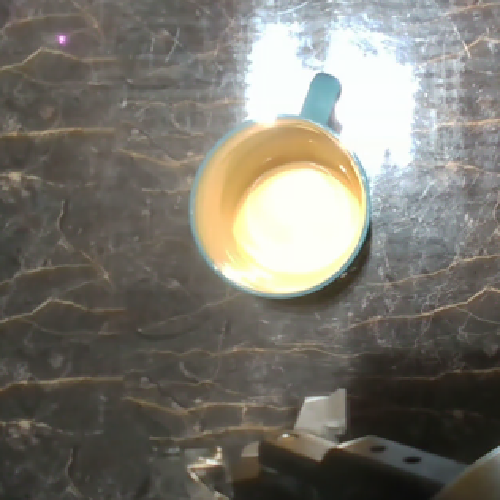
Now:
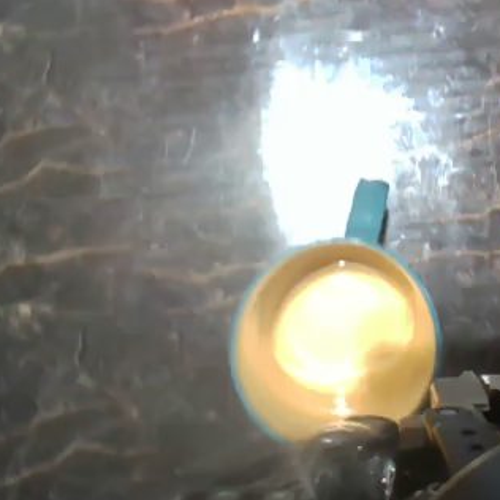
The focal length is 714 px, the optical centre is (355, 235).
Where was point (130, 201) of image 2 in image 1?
[116, 89]
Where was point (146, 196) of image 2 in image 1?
[130, 86]
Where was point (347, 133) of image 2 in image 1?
[315, 46]
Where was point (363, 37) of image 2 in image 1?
out of view
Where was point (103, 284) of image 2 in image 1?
[86, 160]
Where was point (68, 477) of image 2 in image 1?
[43, 327]
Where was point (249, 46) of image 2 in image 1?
out of view
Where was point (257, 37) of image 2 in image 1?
out of view
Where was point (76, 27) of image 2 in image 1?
out of view
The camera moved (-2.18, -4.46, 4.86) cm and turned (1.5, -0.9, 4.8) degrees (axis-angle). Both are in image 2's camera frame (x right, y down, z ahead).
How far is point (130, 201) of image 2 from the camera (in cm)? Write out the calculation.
Match in image 1: (116, 89)
Lens distortion: small
Corrected for the turn = (116, 89) rotated by (-1.5, 0.9, -4.8) degrees = (119, 129)
Disparity in y = 129 - 201 = -72 px
Pixels from centre = 129 - 235 = -106 px
Depth = (focal length · move down - pixels from centre · move ahead) / disparity = (714 · (-4.46) - (-106) · 4.86) / (-72) = (-3184.44 - (-515.16)) / (-72) = -2669.28 / (-72) = 37.1 cm
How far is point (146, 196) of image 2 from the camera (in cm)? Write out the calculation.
Match in image 1: (130, 86)
Lens distortion: small
Corrected for the turn = (130, 86) rotated by (-1.5, 0.9, -4.8) degrees = (133, 125)
Disparity in y = 125 - 196 = -71 px
Pixels from centre = 125 - 235 = -110 px
Depth = (focal length · move down - pixels from centre · move ahead) / disparity = (714 · (-4.46) - (-110) · 4.86) / (-71) = (-3184.44 - (-534.6)) / (-71) = -2649.84 / (-71) = 37.3 cm
